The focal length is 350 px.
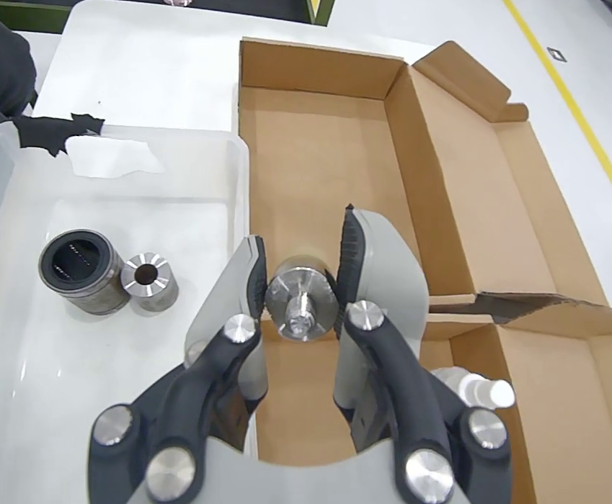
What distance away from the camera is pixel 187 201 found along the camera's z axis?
1.218ft

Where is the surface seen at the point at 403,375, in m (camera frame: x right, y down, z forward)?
(0.021, 0.027, 0.076)

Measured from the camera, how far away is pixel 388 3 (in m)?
1.699

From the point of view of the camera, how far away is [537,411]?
291 mm

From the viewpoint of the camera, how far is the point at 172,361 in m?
0.312

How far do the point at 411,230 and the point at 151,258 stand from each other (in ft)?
0.928

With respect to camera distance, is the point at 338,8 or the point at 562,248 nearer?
the point at 562,248

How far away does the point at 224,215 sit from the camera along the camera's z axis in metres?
0.374

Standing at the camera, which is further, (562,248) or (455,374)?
(562,248)

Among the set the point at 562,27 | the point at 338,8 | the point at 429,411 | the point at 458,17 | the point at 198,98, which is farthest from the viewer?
the point at 562,27

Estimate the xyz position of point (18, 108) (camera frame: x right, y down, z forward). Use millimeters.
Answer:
(-517, -257, 595)

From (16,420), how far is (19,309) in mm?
92

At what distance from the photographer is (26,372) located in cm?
28.6

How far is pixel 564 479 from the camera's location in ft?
0.913

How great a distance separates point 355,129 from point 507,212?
22.6 centimetres

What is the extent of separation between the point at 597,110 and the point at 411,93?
6.820 ft

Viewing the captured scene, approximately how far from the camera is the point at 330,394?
0.319 meters

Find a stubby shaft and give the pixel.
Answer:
(298, 298)
